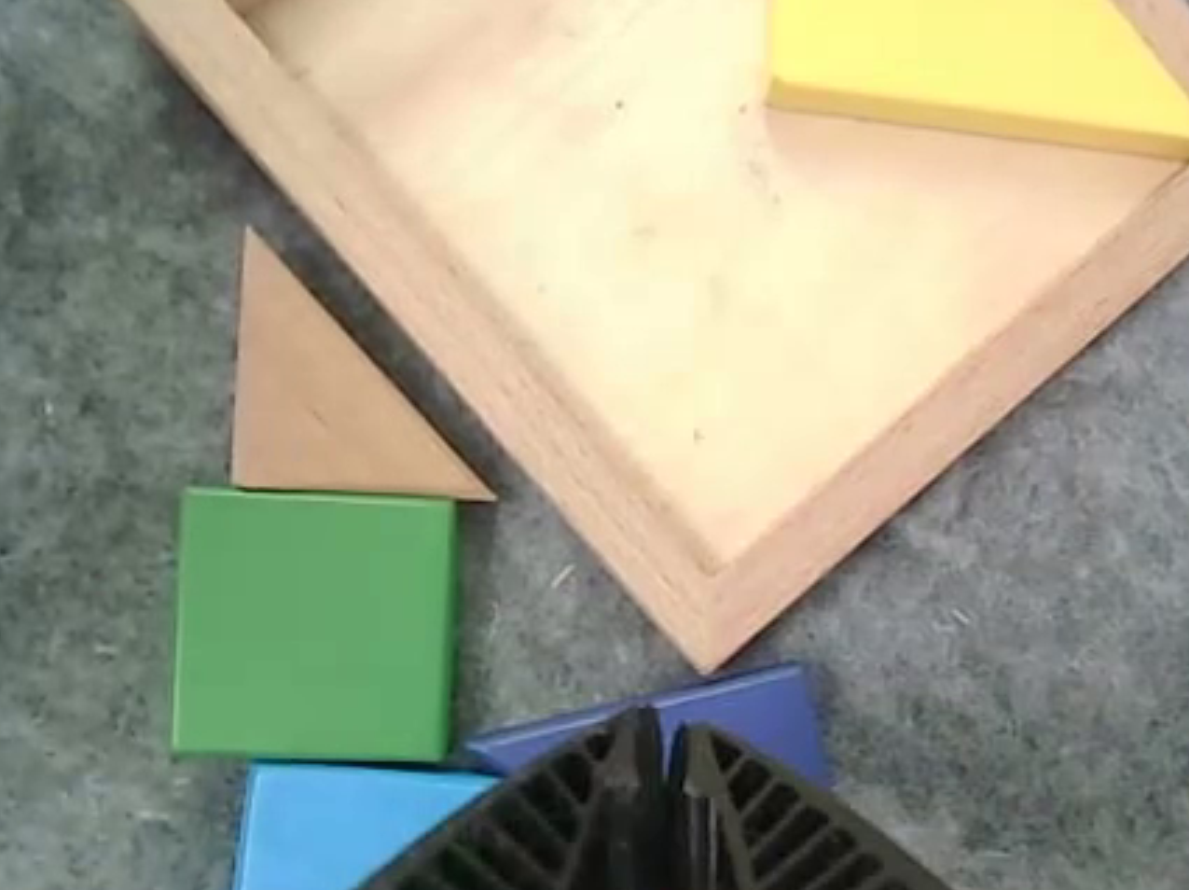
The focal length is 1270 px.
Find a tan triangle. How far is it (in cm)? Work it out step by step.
Location: (323, 412)
Edges: (236, 486), (372, 361)
Apparent size = √((372 − 236)² + (486 − 361)²) = 185 px
Actual size ≈ 2.6 cm
Distance = focal length × actual size / apparent size = 1270 × 2.6 / 185 = 17.8 cm
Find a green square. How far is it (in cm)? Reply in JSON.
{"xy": [317, 625], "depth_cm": 17.8}
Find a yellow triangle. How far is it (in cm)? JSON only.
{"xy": [952, 6], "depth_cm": 19.7}
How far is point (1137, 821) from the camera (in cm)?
20.1
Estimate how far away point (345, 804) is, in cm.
17.7
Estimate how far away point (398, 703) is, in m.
0.18
